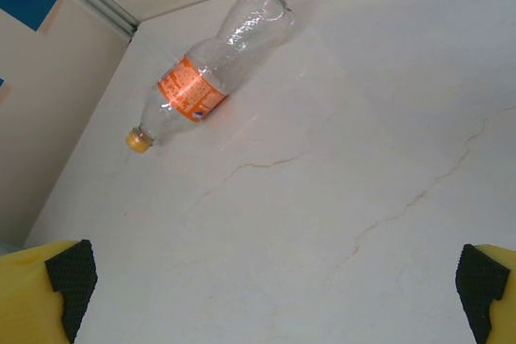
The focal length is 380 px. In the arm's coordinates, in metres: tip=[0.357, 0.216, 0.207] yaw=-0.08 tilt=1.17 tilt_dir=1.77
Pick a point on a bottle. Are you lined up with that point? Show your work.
Bottle: pixel (206, 80)
Spot straight below the gripper: (447, 339)
Gap right in the picture: about -0.184 m
Gap up in the picture: about 0.261 m
Picture right, in the arm's axes = (cos(yaw), sin(yaw)) = (cos(-0.08), sin(-0.08)) = (0.997, -0.080)
Picture up, in the arm's axes = (-sin(yaw), cos(yaw)) = (0.080, 0.997)
Move = gap right * picture right + gap up * picture up = -0.184 * (0.997, -0.080) + 0.261 * (0.080, 0.997) = (-0.163, 0.275) m
Target = tip + move = (0.357, 0.216) + (-0.163, 0.275) = (0.194, 0.491) m
Length of the move = sqrt((-0.163)^2 + 0.275^2) = 0.320 m
Lined up (within 0.02 m)? 0.320 >= 0.02, so no
